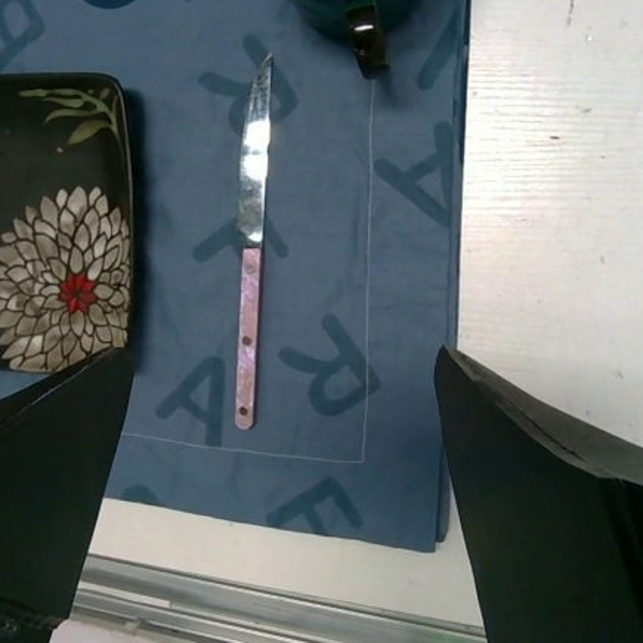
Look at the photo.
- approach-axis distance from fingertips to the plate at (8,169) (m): 0.235
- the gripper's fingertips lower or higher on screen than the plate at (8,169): lower
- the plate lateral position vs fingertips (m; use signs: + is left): 0.201
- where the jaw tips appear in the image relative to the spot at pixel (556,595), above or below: above
